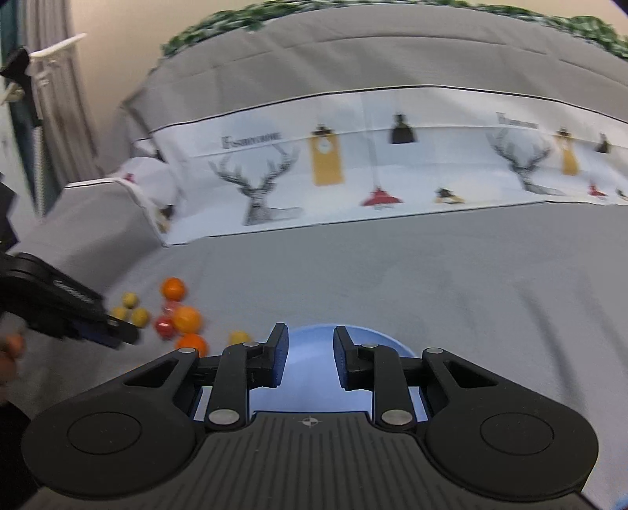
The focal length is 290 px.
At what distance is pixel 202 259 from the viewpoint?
506 mm

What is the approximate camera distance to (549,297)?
293 millimetres

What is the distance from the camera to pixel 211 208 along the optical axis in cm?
64.0

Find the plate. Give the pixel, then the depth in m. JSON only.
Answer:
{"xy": [310, 337], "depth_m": 0.309}

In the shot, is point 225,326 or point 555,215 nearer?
point 225,326

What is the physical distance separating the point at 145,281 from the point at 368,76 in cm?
60.8

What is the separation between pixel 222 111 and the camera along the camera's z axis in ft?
1.921

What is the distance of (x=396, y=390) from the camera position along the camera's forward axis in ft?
0.223

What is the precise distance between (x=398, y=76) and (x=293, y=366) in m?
0.588

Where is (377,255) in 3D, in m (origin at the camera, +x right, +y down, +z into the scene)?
(0.099, -0.012, 0.437)

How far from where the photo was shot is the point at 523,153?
519 mm

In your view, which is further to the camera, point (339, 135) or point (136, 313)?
point (339, 135)

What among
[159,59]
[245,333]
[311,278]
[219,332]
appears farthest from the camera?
[159,59]

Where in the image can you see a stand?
(24,78)

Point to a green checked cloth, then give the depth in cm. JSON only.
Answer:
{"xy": [235, 20], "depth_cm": 53.1}

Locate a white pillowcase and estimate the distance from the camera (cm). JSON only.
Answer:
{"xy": [267, 188], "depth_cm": 63.0}

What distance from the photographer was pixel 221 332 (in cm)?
36.1

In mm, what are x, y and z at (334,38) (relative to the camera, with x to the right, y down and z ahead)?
(49, -490, 496)

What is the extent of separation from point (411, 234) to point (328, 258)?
0.480ft

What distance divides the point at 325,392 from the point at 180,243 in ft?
1.496

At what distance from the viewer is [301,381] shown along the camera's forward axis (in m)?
0.280
